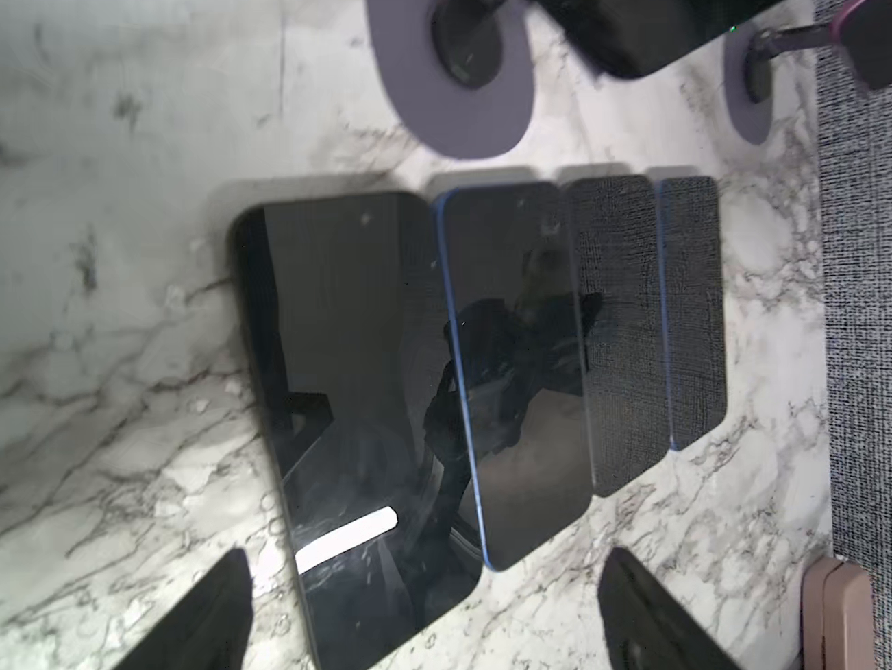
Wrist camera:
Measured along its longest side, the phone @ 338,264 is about 145 millimetres.
